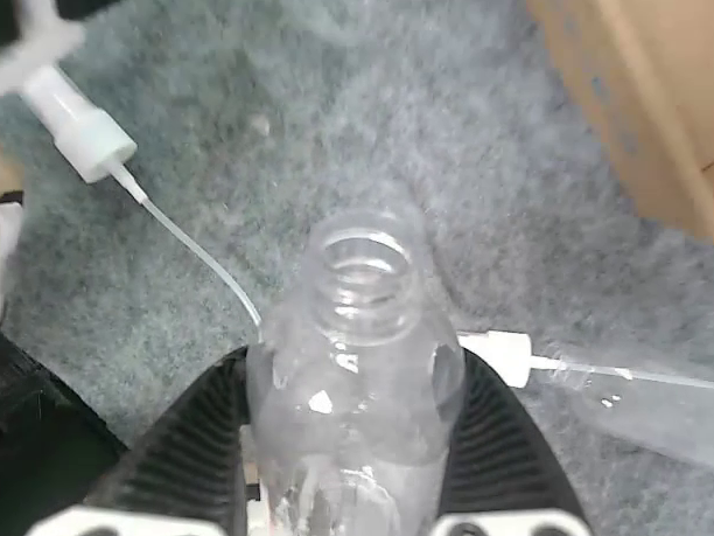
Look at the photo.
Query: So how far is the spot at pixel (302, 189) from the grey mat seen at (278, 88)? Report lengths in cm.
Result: 4.0
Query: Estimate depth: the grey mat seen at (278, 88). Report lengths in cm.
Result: 20.6
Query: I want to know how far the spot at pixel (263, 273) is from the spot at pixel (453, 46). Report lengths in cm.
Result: 11.9
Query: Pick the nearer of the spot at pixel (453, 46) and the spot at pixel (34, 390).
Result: spot at pixel (453, 46)
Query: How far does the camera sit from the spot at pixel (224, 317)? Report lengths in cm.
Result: 23.6
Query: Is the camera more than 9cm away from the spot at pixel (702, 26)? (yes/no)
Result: Yes.
